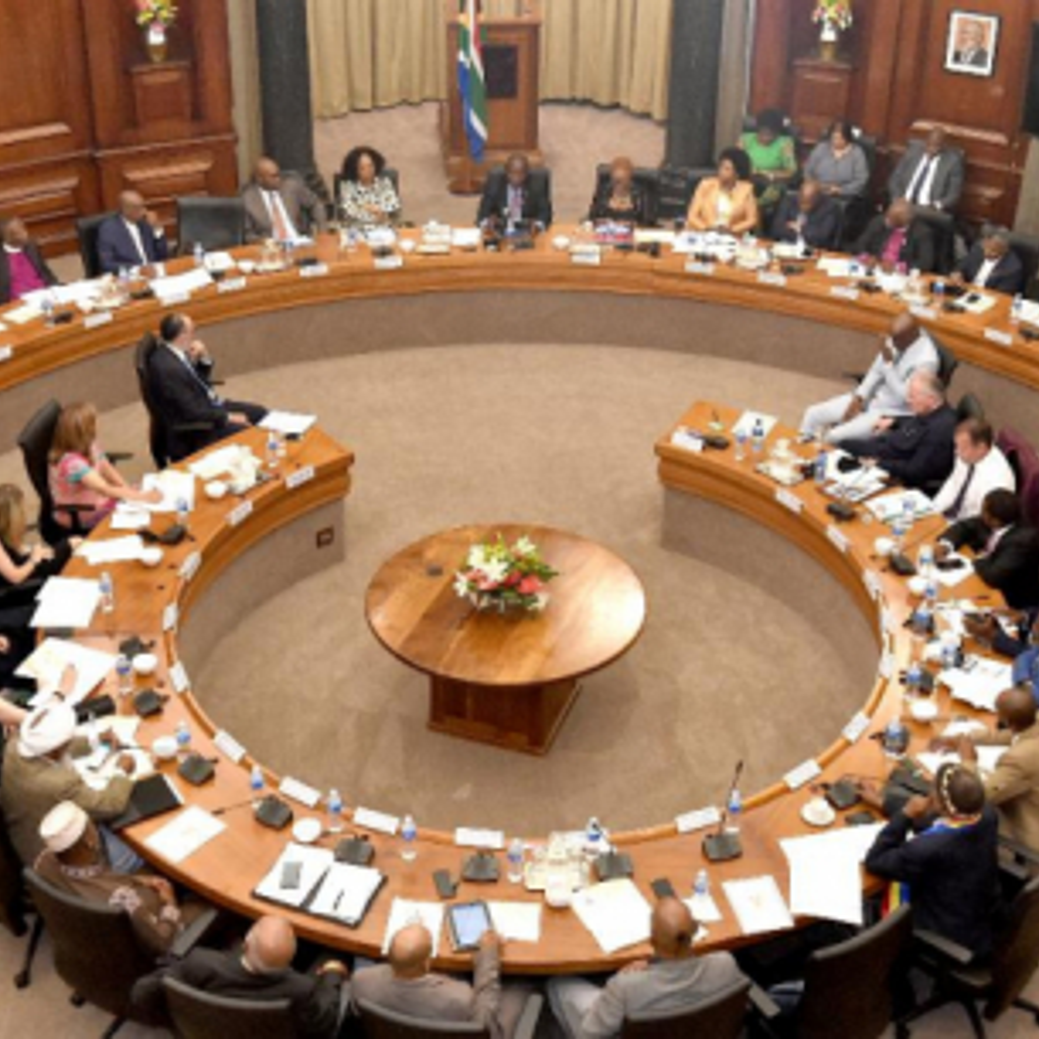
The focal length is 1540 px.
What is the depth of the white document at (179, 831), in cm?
602.3
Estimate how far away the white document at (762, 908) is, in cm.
569.1
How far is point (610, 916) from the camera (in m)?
5.664
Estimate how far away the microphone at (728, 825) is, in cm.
594.1
